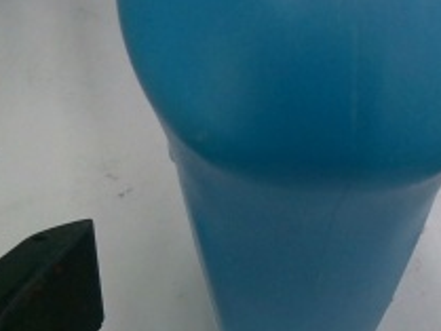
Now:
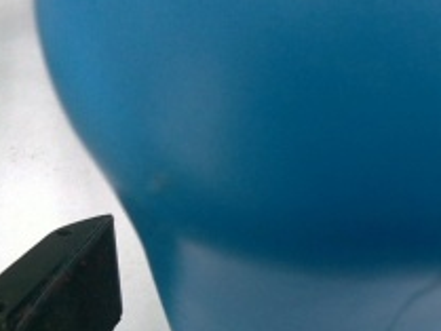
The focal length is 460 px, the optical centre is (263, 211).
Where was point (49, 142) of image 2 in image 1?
[63, 66]
